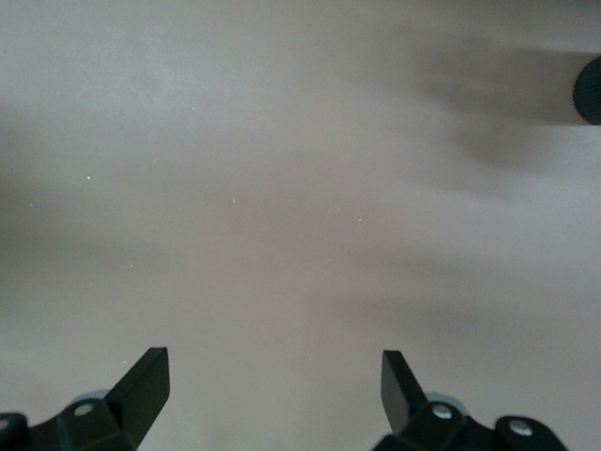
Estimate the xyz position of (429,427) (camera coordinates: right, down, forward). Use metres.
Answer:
(0.034, 0.055, 0.098)

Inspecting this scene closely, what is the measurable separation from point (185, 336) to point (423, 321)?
389mm

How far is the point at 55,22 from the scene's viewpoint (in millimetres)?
503

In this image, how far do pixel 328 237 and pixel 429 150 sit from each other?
7.70 inches

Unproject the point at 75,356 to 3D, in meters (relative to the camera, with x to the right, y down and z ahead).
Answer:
(-0.385, 0.220, 0.610)

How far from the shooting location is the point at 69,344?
1.985 ft

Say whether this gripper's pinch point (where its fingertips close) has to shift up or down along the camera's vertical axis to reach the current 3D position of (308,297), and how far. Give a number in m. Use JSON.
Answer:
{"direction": "down", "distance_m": 0.052}

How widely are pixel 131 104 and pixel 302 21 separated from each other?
27.1cm

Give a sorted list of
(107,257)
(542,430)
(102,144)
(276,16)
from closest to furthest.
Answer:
(542,430) → (276,16) → (102,144) → (107,257)

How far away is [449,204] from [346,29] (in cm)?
29.1

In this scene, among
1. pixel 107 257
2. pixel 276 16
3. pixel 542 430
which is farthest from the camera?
pixel 107 257

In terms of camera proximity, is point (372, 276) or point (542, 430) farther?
point (372, 276)

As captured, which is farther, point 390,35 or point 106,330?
point 106,330

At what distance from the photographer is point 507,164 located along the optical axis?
1.740 ft

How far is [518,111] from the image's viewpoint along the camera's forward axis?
0.515 metres

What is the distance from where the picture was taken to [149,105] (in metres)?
0.523

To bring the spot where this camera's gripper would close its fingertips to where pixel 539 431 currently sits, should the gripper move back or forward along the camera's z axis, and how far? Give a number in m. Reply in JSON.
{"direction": "back", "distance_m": 0.071}

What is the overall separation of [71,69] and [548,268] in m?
0.772

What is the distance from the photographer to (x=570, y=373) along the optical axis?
0.598m

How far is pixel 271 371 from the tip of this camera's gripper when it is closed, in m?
0.483

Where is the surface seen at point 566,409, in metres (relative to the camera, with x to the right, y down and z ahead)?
(0.448, 0.309, 0.611)

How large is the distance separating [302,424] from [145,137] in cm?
53.8

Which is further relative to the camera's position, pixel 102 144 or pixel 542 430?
pixel 102 144

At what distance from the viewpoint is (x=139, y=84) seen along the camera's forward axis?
20.36 inches

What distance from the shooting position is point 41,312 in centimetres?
59.4

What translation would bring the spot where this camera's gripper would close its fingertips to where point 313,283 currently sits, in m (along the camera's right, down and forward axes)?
(0.027, 0.029, 0.410)

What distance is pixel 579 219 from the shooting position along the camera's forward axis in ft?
1.788
